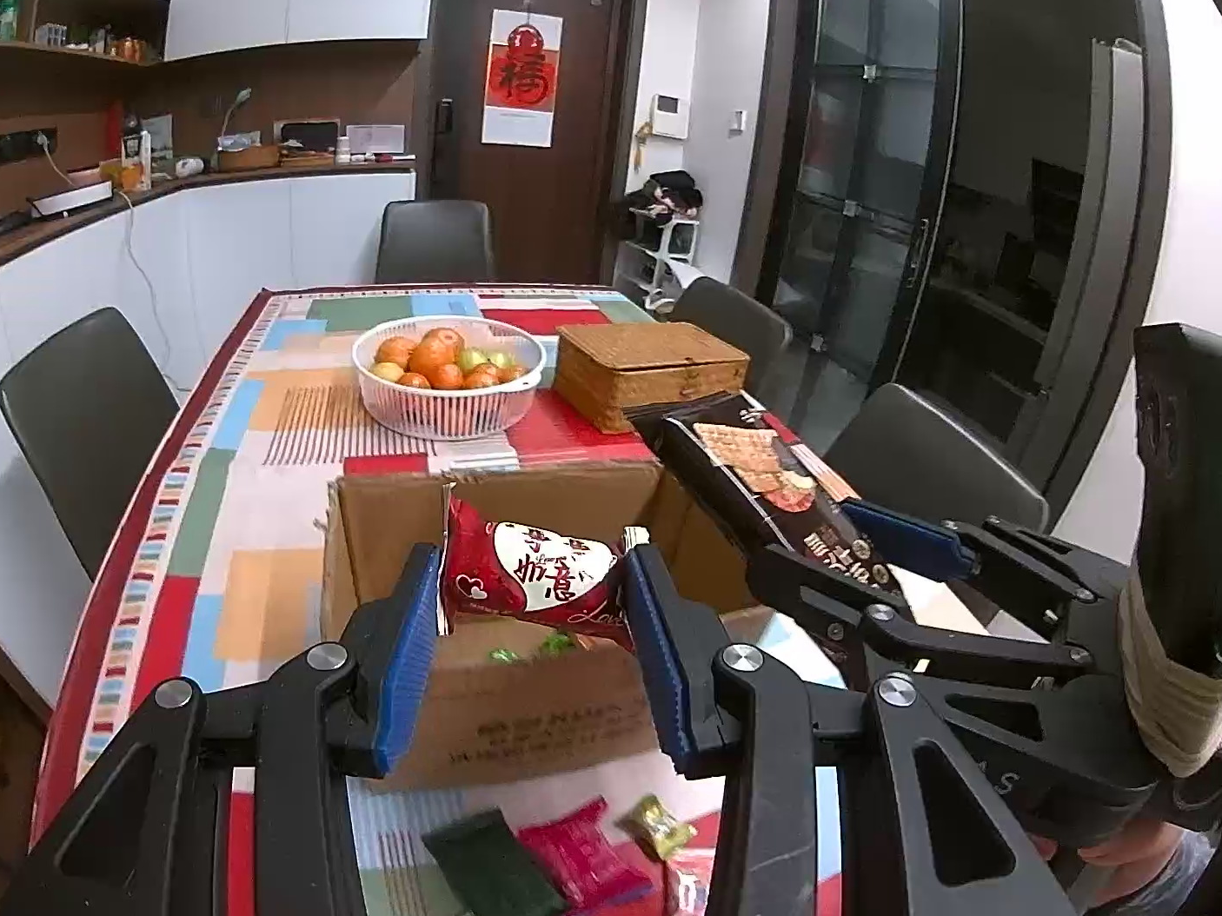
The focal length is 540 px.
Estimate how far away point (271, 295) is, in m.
1.096
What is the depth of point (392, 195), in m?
1.832
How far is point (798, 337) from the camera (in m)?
1.863
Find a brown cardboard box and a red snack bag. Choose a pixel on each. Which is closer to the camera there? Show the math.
Brown cardboard box: at (571, 712), depth ≈ 25.0 cm
Red snack bag: at (532, 574), depth ≈ 11.6 cm
Depths: 11.6 < 25.0
Answer: red snack bag
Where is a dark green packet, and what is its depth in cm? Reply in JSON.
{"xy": [488, 868], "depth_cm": 22.8}
